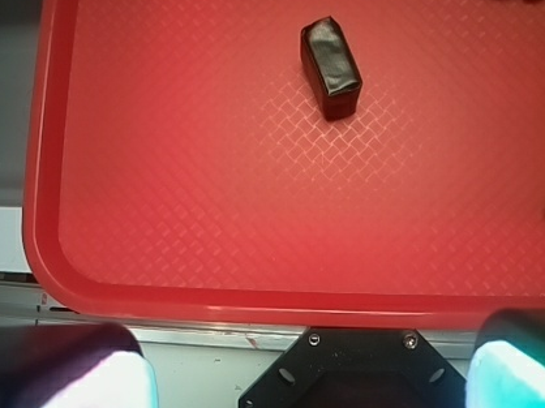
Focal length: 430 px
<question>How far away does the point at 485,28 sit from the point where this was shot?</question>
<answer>The point at 485,28 sits about 266 mm away.</answer>
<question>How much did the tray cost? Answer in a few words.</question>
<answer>Can't tell from the photo.</answer>
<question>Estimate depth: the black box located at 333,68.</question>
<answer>Looks like 242 mm.</answer>
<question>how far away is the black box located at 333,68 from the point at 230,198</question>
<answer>The distance is about 101 mm.</answer>
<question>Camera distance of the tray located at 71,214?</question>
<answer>Roughly 278 mm.</answer>
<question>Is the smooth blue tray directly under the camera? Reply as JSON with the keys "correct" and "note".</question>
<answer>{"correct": false, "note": "The tray is red and has a textured pattern, not smooth and blue."}</answer>
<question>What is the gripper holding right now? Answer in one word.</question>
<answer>Nothing</answer>
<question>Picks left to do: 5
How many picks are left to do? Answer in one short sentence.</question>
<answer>There are 5 picks left to do.</answer>
